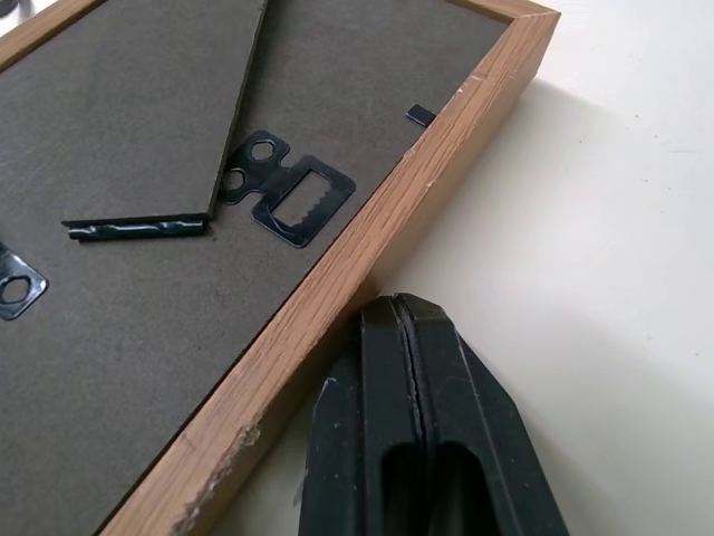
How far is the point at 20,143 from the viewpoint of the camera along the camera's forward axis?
110 millimetres

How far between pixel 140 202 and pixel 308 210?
0.120ft

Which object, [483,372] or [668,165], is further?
[668,165]

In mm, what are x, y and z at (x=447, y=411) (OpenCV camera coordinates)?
(13, 20, 61)

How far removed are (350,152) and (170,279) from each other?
48 millimetres

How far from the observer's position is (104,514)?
0.07m

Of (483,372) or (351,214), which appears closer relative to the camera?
(483,372)

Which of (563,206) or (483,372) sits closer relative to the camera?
(483,372)

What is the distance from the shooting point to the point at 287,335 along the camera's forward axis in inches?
3.04

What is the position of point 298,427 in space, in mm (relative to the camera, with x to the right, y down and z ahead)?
(-11, 32, 88)

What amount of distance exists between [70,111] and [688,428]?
16.0cm

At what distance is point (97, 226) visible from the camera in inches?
3.73

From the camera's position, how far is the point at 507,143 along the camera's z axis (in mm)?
128

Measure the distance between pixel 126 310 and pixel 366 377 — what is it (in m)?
0.05

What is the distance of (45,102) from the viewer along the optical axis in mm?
115

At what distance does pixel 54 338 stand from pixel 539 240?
0.11 m

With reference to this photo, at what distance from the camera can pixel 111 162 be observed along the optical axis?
102 mm

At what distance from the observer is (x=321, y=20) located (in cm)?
12.5

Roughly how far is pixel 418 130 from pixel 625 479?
0.08m

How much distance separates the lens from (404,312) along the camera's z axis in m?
0.08

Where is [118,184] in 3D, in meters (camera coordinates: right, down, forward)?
(-0.052, -0.018, 0.098)
